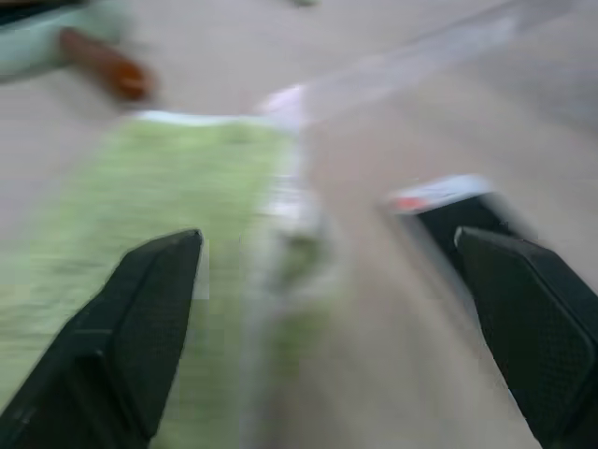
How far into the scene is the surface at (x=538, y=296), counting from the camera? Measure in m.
0.066 m
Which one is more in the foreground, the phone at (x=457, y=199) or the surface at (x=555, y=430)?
The surface at (x=555, y=430)
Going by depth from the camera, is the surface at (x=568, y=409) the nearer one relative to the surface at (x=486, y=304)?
Yes
